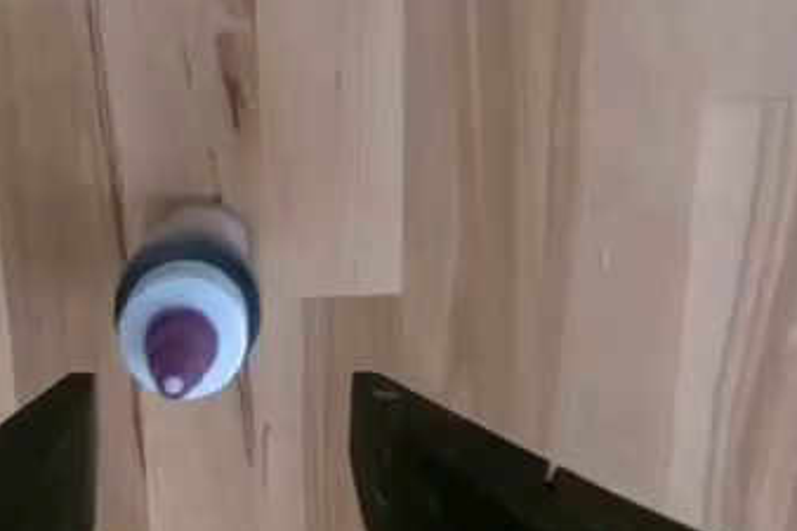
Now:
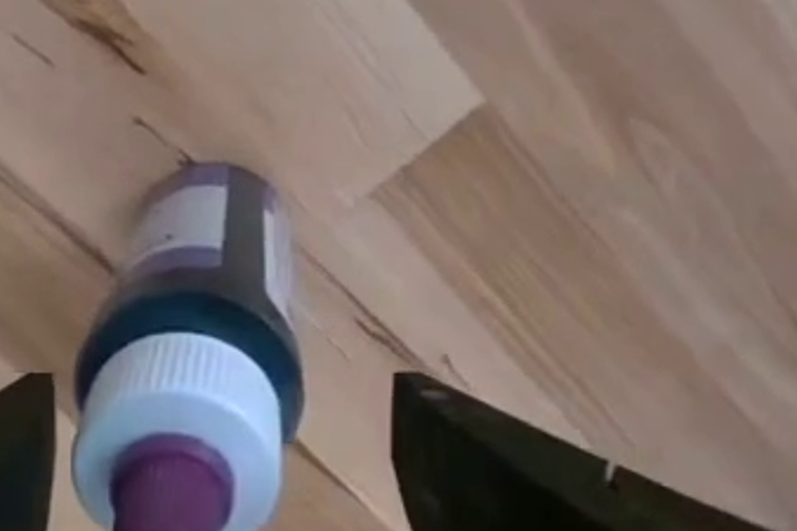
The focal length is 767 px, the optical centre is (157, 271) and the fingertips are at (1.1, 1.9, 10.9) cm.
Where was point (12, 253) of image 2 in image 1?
[65, 170]
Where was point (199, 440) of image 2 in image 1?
[206, 322]
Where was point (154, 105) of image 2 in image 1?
[228, 152]
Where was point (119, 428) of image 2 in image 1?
[157, 300]
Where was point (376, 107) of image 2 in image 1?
[343, 251]
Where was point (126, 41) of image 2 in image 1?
[243, 104]
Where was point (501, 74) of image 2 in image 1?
[418, 287]
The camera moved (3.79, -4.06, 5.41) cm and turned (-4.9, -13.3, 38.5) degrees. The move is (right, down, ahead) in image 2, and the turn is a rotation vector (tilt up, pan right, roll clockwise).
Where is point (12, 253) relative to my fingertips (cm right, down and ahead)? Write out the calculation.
Same point in image 1: (65, 170)
Lens distortion: small
Corrected for the turn = (65, 170) rotated by (4.9, 13.3, -38.5) degrees = (166, 130)
Shift in x = 166 - 12 = 154 px
Pixels from centre = 166 - 157 = 9 px
Depth = (focal length * move right - pixels from centre * move ahead) / shift = (767 * 3.79 - 9 * 5.41) / 154 = (2906.93 - 48.69) / 154 = 2858.24 / 154 = 18.6 cm
Right of the camera = (x - centre x) * depth / focal length = (12 - 157) * 18.6 / 767 = -3.5 cm
Down from the camera = (y - centre y) * depth / focal length = (253 - 271) * 18.6 / 767 = -0.4 cm
From the fingertips = (right, down, depth) - fingertips = (-3.5, -0.4, 18.6) - (1.1, 1.9, 10.9) = (-4.6, -2.3, 7.7) cm
Would the fingertips close on that exact spot? no
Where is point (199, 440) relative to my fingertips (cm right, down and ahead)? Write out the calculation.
Same point in image 1: (206, 322)
Lens distortion: small
Corrected for the turn = (206, 322) rotated by (4.9, 13.3, -38.5) degrees = (378, 159)
Shift in y = 159 - 440 = -281 px
Pixels from centre = 159 - 271 = -112 px
Depth = (focal length * move down - pixels from centre * move ahead) / shift = (767 * (-4.06) - (-112) * 5.41) / (-281) = (-3114.02 - (-605.92)) / (-281) = -2508.1 / (-281) = 8.9 cm
Right of the camera = (x - centre x) * depth / focal length = (199 - 157) * 8.9 / 767 = 0.5 cm
Down from the camera = (y - centre y) * depth / focal length = (440 - 271) * 8.9 / 767 = 2.0 cm
From the fingertips = (right, down, depth) - fingertips = (0.5, 2.0, 8.9) - (1.1, 1.9, 10.9) = (-0.6, 0.1, -2.0) cm
Would the fingertips close on that exact spot? yes
